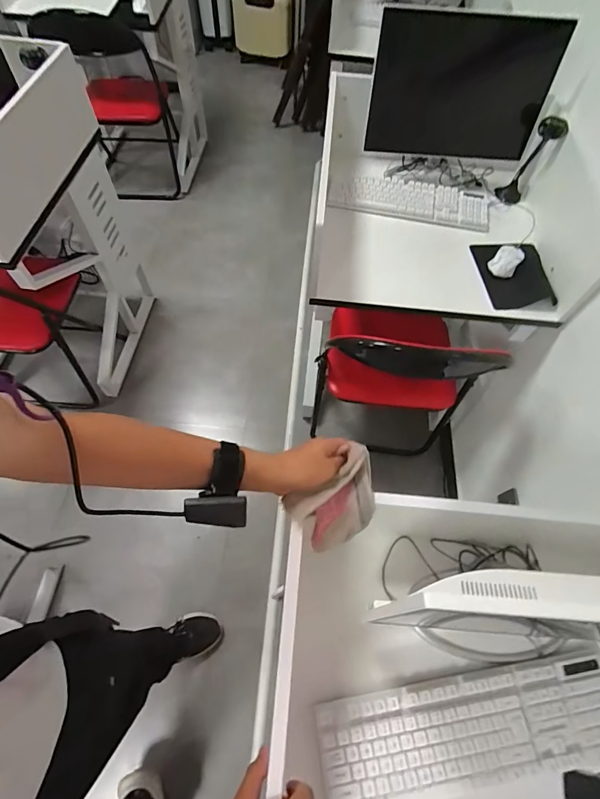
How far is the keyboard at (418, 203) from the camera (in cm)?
98.4
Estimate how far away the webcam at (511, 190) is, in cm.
91.7
